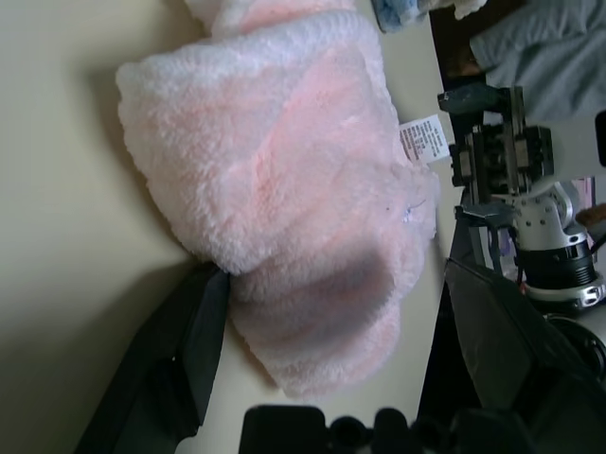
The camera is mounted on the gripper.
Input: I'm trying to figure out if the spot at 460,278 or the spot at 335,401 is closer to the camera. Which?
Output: the spot at 460,278
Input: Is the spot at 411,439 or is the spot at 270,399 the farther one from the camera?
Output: the spot at 270,399
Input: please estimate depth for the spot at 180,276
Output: 11.6 cm
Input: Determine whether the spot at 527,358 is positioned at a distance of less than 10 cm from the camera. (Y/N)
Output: Y
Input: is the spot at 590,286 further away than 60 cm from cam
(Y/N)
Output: N
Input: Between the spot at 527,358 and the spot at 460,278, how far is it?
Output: 3.7 cm
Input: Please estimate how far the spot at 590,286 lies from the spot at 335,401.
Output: 31.2 cm
